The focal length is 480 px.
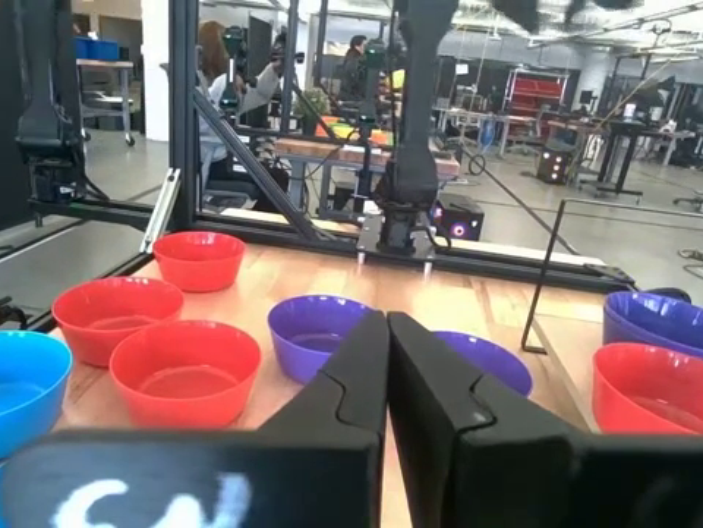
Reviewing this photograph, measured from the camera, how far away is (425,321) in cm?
70.6

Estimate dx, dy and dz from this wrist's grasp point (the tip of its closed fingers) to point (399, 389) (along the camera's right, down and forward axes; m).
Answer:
(0.000, 0.004, -0.020)

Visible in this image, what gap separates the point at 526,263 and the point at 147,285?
27.05 inches

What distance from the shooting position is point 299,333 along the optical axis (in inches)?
24.15

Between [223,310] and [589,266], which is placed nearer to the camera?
[223,310]

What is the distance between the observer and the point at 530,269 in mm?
907

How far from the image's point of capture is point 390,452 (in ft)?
1.35

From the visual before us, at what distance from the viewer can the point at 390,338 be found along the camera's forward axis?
92 millimetres

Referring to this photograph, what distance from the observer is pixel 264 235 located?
0.96m

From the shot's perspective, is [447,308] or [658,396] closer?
[658,396]

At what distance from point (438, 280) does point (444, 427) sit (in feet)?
2.66

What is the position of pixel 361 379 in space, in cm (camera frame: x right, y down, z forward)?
(0.1, 1.7, 7.3)

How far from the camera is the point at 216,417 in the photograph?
418 millimetres

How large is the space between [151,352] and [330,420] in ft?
1.57

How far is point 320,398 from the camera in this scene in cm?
6.7

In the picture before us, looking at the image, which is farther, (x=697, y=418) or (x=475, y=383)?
(x=697, y=418)

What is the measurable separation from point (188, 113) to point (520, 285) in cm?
68.3

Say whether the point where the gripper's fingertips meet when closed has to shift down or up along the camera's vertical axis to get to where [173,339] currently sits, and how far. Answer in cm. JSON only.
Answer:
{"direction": "down", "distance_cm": 6.0}

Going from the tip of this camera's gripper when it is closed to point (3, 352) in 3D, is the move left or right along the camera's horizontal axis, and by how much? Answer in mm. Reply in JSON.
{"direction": "left", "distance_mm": 330}

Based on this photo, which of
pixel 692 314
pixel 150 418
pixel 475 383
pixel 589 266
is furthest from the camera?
pixel 589 266

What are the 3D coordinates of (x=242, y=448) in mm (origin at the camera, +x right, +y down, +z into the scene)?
(-8, 14, 35)

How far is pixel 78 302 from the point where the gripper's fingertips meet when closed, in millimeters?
550

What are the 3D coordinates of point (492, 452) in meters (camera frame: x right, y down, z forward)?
(0.015, 0.020, 0.052)

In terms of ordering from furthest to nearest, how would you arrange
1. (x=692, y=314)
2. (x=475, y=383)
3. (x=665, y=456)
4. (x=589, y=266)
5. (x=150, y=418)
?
(x=589, y=266), (x=692, y=314), (x=150, y=418), (x=475, y=383), (x=665, y=456)

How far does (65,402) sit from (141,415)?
100mm

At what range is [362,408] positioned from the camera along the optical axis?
64 mm

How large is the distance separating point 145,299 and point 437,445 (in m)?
0.59
